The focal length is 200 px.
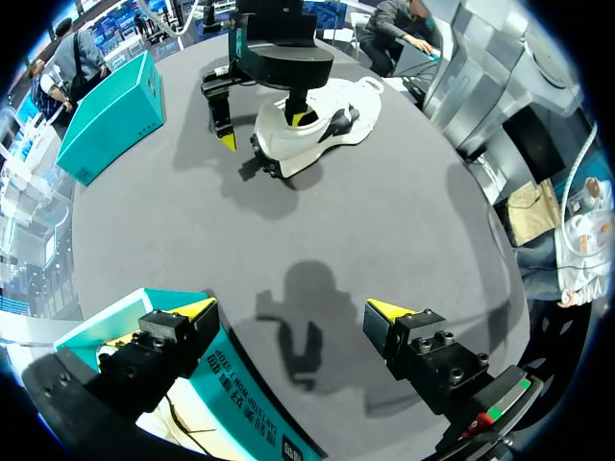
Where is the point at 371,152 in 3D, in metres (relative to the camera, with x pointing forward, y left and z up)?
(0.350, -0.132, 0.147)

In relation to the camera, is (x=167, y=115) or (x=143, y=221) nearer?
(x=143, y=221)

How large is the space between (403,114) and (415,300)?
41.9 cm

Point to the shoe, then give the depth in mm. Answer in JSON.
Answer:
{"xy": [323, 125], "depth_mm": 264}

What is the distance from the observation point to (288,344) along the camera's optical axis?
0.25m

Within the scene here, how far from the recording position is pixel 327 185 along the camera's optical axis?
323 millimetres

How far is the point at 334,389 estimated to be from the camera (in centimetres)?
22.9

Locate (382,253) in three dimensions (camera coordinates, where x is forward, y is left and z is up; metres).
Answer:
(0.295, -0.125, -0.036)

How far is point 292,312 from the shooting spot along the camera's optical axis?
0.865ft

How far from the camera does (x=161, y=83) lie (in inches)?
16.82

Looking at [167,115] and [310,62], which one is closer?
[310,62]

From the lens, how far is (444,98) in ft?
1.63

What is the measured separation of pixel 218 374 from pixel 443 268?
36.9 cm

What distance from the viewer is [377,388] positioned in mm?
229

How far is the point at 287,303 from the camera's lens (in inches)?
10.52

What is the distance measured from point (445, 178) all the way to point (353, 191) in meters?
0.23

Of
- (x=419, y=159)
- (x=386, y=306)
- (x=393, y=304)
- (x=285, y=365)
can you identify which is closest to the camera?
(x=386, y=306)

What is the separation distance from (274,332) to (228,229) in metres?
0.17
